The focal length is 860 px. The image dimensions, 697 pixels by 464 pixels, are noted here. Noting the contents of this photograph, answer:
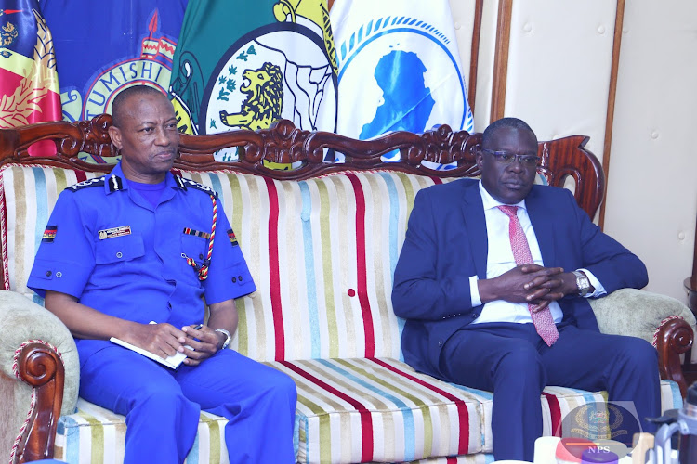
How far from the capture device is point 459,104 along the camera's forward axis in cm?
353

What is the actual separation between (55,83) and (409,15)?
1392mm

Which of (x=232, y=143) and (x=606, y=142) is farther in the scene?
(x=606, y=142)

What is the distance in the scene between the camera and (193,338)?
2.32 metres

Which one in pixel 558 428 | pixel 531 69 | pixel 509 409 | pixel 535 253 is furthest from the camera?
pixel 531 69

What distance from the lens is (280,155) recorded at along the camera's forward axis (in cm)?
294

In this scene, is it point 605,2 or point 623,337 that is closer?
point 623,337

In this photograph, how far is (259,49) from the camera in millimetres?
3215

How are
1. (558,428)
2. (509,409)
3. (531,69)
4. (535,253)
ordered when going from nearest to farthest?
1. (558,428)
2. (509,409)
3. (535,253)
4. (531,69)

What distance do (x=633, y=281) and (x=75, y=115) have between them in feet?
6.77

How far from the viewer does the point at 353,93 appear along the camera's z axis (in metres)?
3.45

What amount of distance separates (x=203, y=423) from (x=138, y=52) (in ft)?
5.27

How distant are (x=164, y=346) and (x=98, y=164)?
31.0 inches

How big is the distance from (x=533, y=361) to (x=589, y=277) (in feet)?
1.77

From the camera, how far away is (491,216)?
285 centimetres

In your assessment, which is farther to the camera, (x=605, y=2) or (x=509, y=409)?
(x=605, y=2)

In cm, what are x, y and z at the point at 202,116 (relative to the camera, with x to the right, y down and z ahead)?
(-54, -42, 316)

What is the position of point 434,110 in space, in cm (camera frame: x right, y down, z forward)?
(35, -49, 350)

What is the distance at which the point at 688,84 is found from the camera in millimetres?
3977

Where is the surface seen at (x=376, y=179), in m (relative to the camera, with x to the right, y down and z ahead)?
(0.10, -0.19, 3.04)

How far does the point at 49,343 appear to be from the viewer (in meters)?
2.04

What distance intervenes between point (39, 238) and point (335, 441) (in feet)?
3.48

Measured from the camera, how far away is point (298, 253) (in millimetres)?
2854
